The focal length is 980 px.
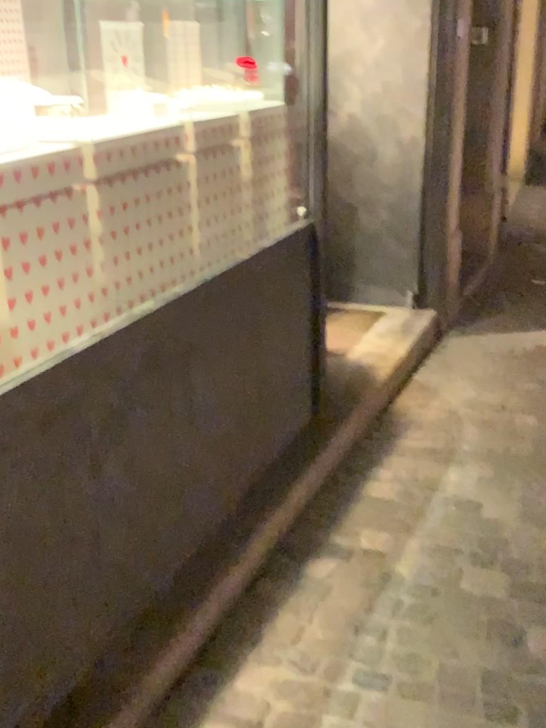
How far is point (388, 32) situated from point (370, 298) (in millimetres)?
1247

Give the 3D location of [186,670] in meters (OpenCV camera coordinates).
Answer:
(-0.19, 0.68, 2.18)

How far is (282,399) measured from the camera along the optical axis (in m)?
3.16

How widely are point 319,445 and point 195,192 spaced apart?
0.99 m

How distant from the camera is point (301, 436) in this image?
3310 millimetres

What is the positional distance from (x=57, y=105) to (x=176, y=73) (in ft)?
2.57

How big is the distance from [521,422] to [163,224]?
1730 mm

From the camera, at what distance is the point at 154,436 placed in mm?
2299

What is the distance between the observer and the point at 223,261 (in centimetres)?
303

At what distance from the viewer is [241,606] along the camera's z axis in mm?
2456

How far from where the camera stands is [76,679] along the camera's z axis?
2054 mm

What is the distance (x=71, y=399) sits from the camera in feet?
6.34

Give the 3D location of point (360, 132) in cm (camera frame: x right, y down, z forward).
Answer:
(42, -109, 460)

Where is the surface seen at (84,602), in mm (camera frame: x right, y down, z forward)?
(-394, 500, 2071)

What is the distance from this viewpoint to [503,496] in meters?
3.11

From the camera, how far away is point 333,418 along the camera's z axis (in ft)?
11.6

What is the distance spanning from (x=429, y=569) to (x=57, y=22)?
1.83 m
